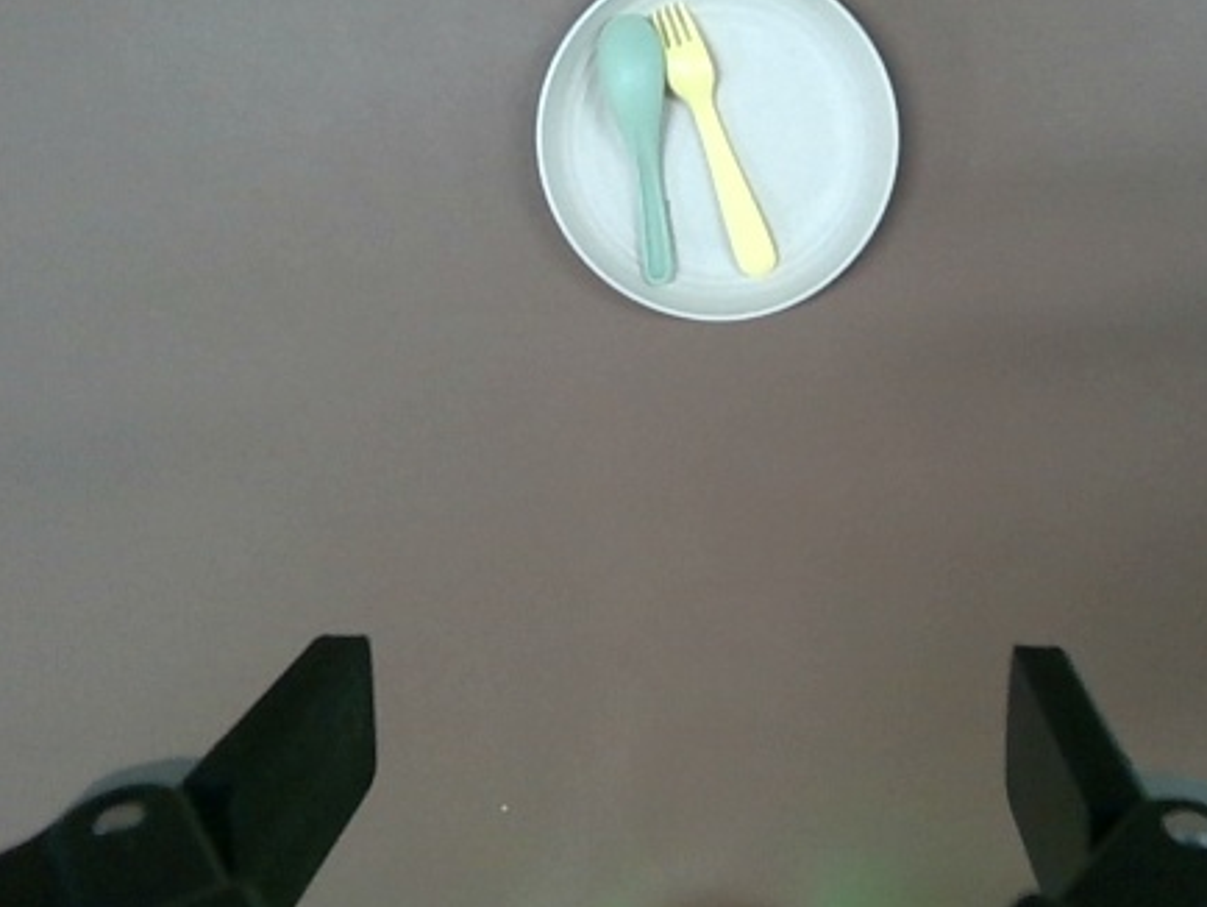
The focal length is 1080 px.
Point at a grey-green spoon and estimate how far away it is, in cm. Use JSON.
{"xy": [629, 54], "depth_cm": 58.3}
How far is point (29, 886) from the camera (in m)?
0.101
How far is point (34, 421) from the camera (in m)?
0.651
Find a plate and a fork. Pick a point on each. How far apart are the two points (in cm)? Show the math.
Plate: pixel (802, 93), depth ≈ 60.8 cm
Fork: pixel (691, 79), depth ≈ 59.6 cm
Difference in the image plane ≈ 6.2 cm
Depth difference = 60.8 − 59.6 = 1.2 cm
Total distance = √(difference in the image plane² + depth difference²) = √(6.2² + 1.2²) = 6.3 cm
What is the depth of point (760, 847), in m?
0.703
